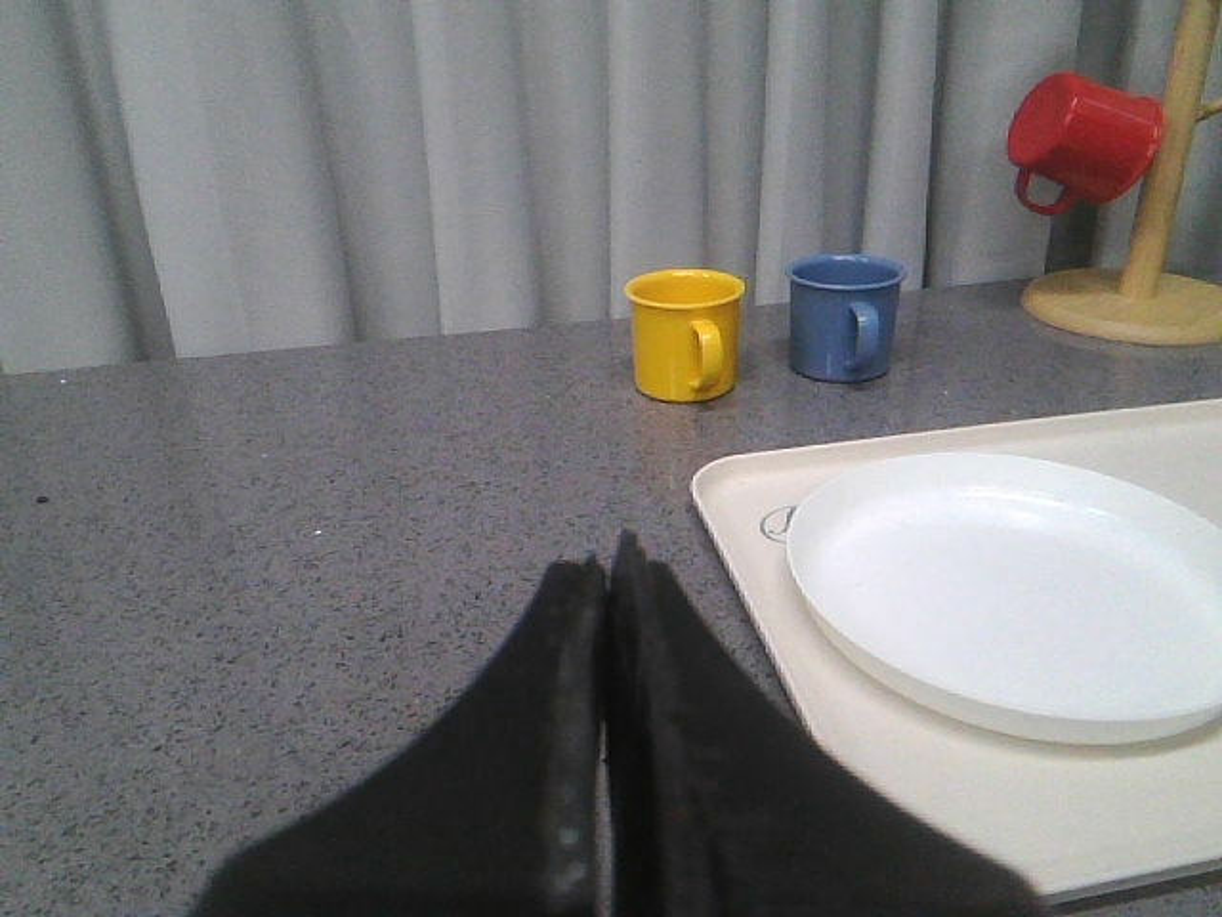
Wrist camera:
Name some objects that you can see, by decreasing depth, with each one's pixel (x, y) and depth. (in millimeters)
1. wooden mug stand: [1142, 302], 691 mm
2. gray curtain: [178, 178], 656 mm
3. red mug: [1087, 136], 615 mm
4. blue mug: [842, 306], 585 mm
5. yellow mug: [686, 319], 563 mm
6. white plate: [1011, 595], 390 mm
7. beige tray: [1077, 822], 290 mm

